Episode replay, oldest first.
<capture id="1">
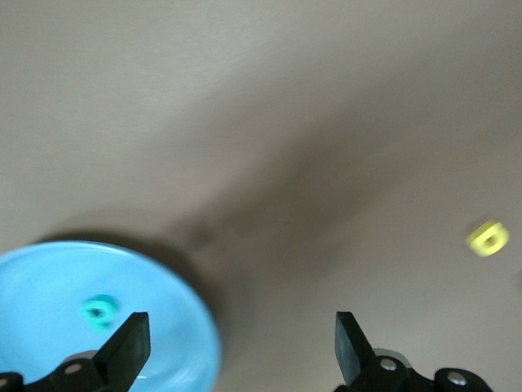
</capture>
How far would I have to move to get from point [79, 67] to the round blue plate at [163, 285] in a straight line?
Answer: 0.164 meters.
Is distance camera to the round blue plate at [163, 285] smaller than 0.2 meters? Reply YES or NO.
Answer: NO.
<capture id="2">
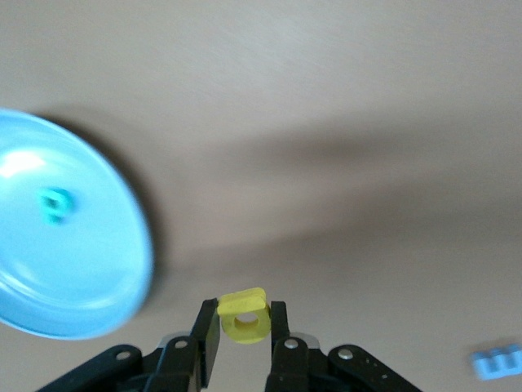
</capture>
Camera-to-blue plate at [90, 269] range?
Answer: 0.277 meters.
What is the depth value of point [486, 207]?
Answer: 0.228 meters.
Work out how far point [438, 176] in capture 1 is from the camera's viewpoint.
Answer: 0.247 meters.
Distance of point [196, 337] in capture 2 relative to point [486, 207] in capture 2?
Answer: 0.222 meters.
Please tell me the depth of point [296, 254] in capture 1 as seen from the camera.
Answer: 0.260 meters.
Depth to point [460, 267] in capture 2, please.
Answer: 0.245 meters.
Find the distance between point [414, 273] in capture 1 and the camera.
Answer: 0.275 meters.
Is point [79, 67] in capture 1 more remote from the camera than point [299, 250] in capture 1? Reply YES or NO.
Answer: NO.
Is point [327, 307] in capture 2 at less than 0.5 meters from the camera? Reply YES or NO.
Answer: YES.
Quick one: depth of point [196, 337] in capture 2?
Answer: 0.123 meters.
